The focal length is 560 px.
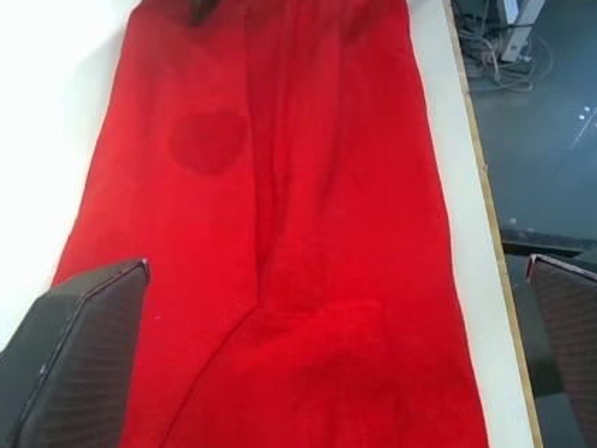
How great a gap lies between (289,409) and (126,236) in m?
0.10

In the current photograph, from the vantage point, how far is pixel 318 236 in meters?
0.23

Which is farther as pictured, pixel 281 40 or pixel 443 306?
pixel 281 40

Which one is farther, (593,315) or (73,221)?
(73,221)

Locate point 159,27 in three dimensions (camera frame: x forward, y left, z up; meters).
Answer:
(0.297, 0.075, 0.106)

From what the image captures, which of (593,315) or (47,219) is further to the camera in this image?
(47,219)

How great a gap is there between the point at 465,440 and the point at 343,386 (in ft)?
0.14

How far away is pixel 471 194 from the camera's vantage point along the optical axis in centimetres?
25.4

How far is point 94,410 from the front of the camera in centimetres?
7.1

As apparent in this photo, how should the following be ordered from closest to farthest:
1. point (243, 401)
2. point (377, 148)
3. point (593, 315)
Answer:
point (593, 315) < point (243, 401) < point (377, 148)

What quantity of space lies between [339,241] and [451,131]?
0.306ft

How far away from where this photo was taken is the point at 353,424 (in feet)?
0.61

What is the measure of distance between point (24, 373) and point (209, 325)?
142 mm

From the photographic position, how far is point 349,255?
0.23 m

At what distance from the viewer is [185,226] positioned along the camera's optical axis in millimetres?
228

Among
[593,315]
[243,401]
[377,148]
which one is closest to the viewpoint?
[593,315]

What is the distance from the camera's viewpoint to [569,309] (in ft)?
0.30

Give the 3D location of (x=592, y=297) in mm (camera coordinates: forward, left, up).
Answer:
(84, -43, -11)

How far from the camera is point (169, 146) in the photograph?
9.90 inches

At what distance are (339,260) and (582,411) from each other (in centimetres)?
13.9

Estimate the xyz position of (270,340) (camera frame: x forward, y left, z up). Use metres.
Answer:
(0.198, 0.010, -0.041)

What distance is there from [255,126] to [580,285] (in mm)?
197

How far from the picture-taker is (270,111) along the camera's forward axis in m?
0.27
